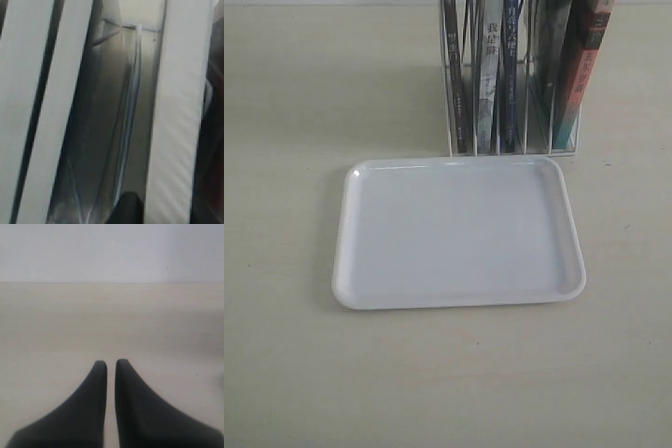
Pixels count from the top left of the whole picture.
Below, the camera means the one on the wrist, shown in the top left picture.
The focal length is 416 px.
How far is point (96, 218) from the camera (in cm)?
33.5
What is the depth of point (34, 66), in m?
0.16
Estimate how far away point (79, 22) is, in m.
0.17
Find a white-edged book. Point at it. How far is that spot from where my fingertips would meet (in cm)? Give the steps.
Where the fingertips would meet: at (161, 221), depth ≈ 12.0 cm
White-edged book: at (181, 79), depth ≈ 10.3 cm
Forward = object depth − fingertip depth = 10.3 − 12.0 = -1.7 cm
Right of the fingertips ≈ 0.5 cm
Down from the fingertips ≈ -4.0 cm
Distance = √(forward² + right² + down²) = √((-1.7)² + 0.5² + (-4.0)²) = 4.4 cm
